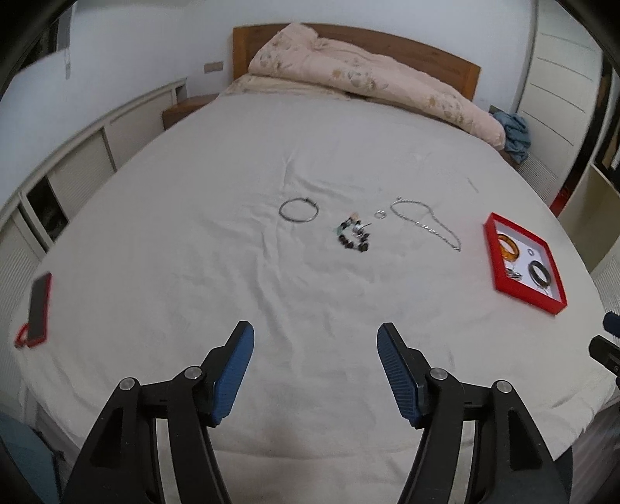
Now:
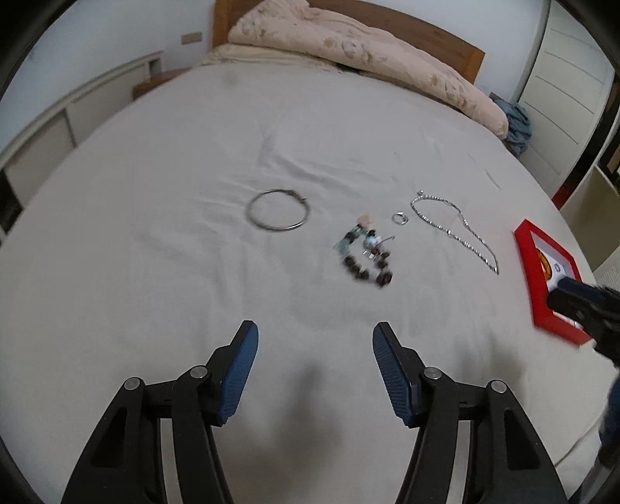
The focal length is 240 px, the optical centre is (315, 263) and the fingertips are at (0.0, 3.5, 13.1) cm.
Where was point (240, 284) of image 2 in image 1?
[276, 249]
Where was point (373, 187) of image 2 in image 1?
[362, 195]
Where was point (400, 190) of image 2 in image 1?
[383, 197]
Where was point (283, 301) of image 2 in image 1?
[300, 258]
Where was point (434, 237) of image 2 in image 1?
[404, 226]
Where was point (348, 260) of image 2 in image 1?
[341, 237]
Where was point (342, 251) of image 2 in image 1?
[338, 232]
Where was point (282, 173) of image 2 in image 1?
[301, 188]
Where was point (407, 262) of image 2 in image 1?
[381, 240]
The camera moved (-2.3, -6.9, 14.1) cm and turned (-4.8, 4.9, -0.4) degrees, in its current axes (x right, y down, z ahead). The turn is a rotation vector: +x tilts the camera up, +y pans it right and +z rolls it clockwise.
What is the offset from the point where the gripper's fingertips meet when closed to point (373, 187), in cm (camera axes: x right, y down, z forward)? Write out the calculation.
In image 1: (362, 195)
Lens distortion: small
With the camera's turn undone = (362, 195) rotated by (4.8, -4.9, 0.4) degrees = (343, 174)
Parallax in x = 343 - 373 = -30 px
Pixels from centre = 343 - 315 = 28 px
Depth = (focal length × move right - pixels from centre × move ahead) / parallax = (240 × (-2.3) - 28 × 14.1) / (-30) = (-552 - 394.8) / (-30) = -946.8 / (-30) = 31.6 cm
Right of the camera ≈ 8.1 cm
Down from the camera ≈ -10.6 cm
Offset = (right, down, depth) - fingertips = (8.1, -10.6, 31.6) - (0.0, 3.5, 13.1) = (8.1, -14.1, 18.5) cm
If I closed now, would that point be between the fingertips? no
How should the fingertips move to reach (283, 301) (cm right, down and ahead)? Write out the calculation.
In image 1: (300, 258)
Lens distortion: small
With the camera's turn undone = (300, 258) rotated by (4.8, -4.9, 0.4) degrees = (279, 237)
Parallax in y = 237 - 301 = -64 px
Pixels from centre = 237 - 263 = -26 px
Depth = (focal length × move down - pixels from centre × move ahead) / parallax = (240 × (-6.9) - (-26) × 14.1) / (-64) = (-1656 - (-366.6)) / (-64) = -1289.4 / (-64) = 20.1 cm
Right of the camera = (x - centre x) × depth / focal length = (283 - 315) × 20.1 / 240 = -2.7 cm
Down from the camera = (y - centre y) × depth / focal length = (301 - 263) × 20.1 / 240 = 3.2 cm
Offset = (right, down, depth) - fingertips = (-2.7, 3.2, 20.1) - (0.0, 3.5, 13.1) = (-2.7, -0.3, 7.0) cm
If I closed now, would that point be between the fingertips? no
